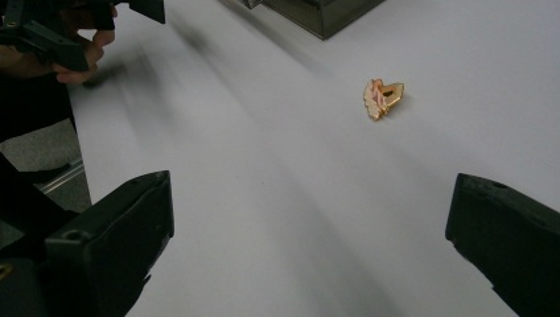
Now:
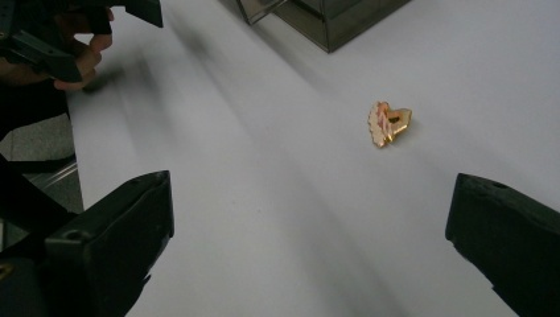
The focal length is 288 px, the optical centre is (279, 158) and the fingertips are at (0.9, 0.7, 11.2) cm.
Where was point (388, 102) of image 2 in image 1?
[381, 79]
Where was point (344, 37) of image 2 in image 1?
[337, 25]
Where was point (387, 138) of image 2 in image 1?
[382, 110]
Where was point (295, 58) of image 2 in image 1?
[291, 46]
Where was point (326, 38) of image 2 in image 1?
[321, 26]
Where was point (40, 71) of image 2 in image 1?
[46, 62]
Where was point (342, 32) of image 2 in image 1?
[335, 21]
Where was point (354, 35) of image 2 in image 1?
[347, 23]
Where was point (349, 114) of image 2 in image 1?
[345, 93]
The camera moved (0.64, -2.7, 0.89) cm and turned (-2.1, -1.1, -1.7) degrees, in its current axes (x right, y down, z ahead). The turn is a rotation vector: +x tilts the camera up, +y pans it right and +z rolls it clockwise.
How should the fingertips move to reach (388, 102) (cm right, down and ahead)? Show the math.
Same point in image 1: (381, 79)
Lens distortion: small
Without the rotation = (381, 79) rotated by (2.1, 1.1, 1.7) degrees = (391, 70)
Disparity in y = 70 − 102 = -32 px
Pixels from centre = 70 − 158 = -88 px
Depth = (focal length × move down − pixels from centre × move ahead) / disparity = (288 × (-2.7) − (-88) × 0.89) / (-32) = (-777.6 − (-78.32)) / (-32) = -699.28 / (-32) = 21.9 cm
Right of the camera = (x − centre x) × depth / focal length = (388 − 279) × 21.9 / 288 = 8.3 cm
Down from the camera = (y − centre y) × depth / focal length = (102 − 158) × 21.9 / 288 = -4.3 cm
From the fingertips = (right, down, depth) − fingertips = (8.3, -4.3, 21.9) − (0.9, 0.7, 11.2) = (7.4, -5.0, 10.7) cm
Would closing now pinch that exact spot? no
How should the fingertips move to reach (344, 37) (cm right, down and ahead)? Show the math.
Same point in image 1: (337, 25)
Lens distortion: small
Without the rotation = (337, 25) rotated by (2.1, 1.1, 1.7) degrees = (348, 13)
Disparity in y = 13 − 37 = -24 px
Pixels from centre = 13 − 158 = -145 px
Depth = (focal length × move down − pixels from centre × move ahead) / disparity = (288 × (-2.7) − (-145) × 0.89) / (-24) = (-777.6 − (-129.05)) / (-24) = -648.55 / (-24) = 27.0 cm
Right of the camera = (x − centre x) × depth / focal length = (344 − 279) × 27.0 / 288 = 6.1 cm
Down from the camera = (y − centre y) × depth / focal length = (37 − 158) × 27.0 / 288 = -11.3 cm
From the fingertips = (right, down, depth) − fingertips = (6.1, -11.3, 27.0) − (0.9, 0.7, 11.2) = (5.2, -12.0, 15.8) cm
Would closing now pinch that exact spot? no
